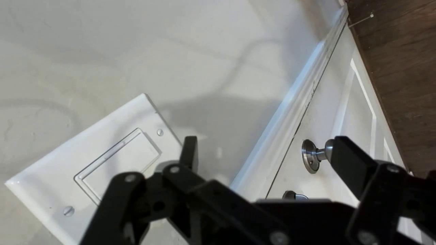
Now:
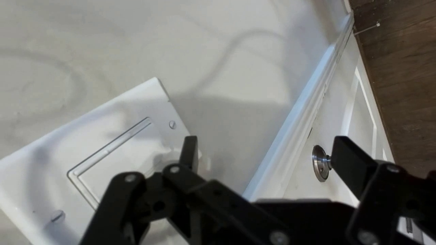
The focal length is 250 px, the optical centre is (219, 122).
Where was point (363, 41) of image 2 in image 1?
[359, 32]
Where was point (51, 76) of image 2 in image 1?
[57, 102]
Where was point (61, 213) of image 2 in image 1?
[71, 208]
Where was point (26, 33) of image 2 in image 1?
[35, 70]
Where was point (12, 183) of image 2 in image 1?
[32, 187]
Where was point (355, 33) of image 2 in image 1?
[350, 25]
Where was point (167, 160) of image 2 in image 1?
[156, 163]
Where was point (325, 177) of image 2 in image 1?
[316, 169]
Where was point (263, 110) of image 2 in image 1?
[247, 112]
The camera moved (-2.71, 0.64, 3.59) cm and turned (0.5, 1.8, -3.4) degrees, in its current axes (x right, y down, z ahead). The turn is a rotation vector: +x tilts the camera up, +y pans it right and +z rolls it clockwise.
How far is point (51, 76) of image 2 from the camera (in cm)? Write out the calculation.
Same point in image 1: (57, 102)
Lens distortion: small
Corrected for the turn = (57, 102) rotated by (-0.5, -1.8, 3.4) degrees = (47, 94)
Parallax in y = 94 - 76 = 18 px
Pixels from centre = 94 - 122 = -28 px
Depth = (focal length * move down - pixels from centre * move ahead) / parallax = (250 * 0.64 - (-28) * 3.59) / 18 = (160 - (-100.52)) / 18 = 260.52 / 18 = 14.5 cm
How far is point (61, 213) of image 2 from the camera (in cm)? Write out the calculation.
Same point in image 1: (71, 208)
Lens distortion: small
Corrected for the turn = (71, 208) rotated by (-0.5, -1.8, 3.4) degrees = (55, 203)
Parallax in y = 203 - 213 = -10 px
Pixels from centre = 203 - 122 = 81 px
Depth = (focal length * move down - pixels from centre * move ahead) / parallax = (250 * 0.64 - 81 * 3.59) / (-10) = (160 - 290.79) / (-10) = -130.79 / (-10) = 13.1 cm
